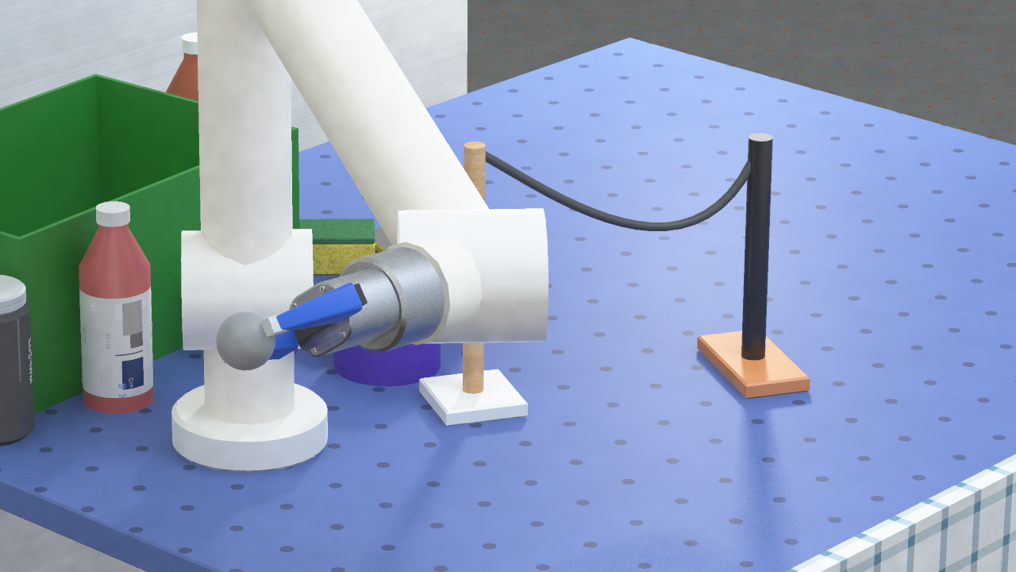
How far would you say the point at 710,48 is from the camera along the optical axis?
6.671 m

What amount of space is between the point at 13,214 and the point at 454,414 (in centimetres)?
56.9

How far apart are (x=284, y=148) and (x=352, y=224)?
0.508 metres

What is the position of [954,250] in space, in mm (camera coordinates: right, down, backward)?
(444, -35, -3981)

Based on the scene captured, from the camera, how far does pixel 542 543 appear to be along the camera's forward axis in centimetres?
333.5

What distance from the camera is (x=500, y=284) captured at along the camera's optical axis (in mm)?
3054

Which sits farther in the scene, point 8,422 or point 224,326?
point 8,422

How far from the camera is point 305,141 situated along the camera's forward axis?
463.5cm

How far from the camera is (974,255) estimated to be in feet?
13.022

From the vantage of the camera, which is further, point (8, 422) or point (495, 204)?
point (495, 204)

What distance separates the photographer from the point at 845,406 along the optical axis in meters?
3.612

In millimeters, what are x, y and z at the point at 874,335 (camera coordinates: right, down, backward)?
(345, 47, -3770)

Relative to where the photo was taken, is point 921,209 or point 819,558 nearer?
point 819,558

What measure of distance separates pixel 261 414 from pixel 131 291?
175 mm

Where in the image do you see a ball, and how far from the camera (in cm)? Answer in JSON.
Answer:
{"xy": [244, 341], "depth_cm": 289.8}

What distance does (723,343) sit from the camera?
3709 mm

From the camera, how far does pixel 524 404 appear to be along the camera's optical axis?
3576 mm

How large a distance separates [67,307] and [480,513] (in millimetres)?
452
